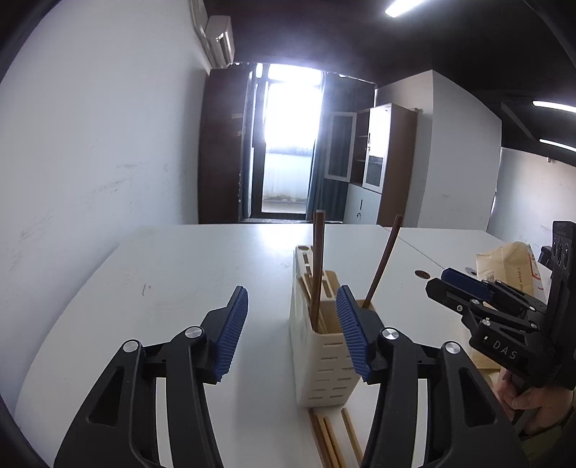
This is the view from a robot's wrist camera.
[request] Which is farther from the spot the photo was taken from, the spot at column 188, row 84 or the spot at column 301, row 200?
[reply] the spot at column 301, row 200
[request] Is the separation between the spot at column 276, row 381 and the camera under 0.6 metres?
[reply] yep
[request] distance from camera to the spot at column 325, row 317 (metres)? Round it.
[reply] 0.2 metres
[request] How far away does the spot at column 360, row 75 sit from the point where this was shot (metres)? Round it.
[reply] 2.4 metres
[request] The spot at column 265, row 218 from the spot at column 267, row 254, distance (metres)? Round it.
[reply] 2.6 metres
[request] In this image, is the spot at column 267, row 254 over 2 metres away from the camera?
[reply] nope
